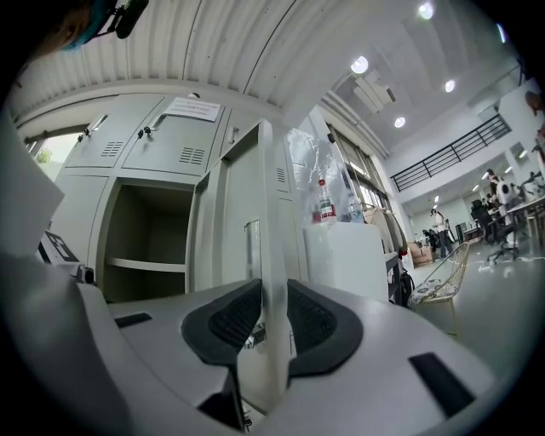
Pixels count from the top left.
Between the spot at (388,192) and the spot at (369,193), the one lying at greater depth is the spot at (388,192).
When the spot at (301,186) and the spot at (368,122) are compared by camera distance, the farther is the spot at (368,122).
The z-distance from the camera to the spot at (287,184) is 0.47 metres.
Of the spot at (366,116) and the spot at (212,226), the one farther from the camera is the spot at (366,116).
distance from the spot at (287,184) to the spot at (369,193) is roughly 3.59 metres
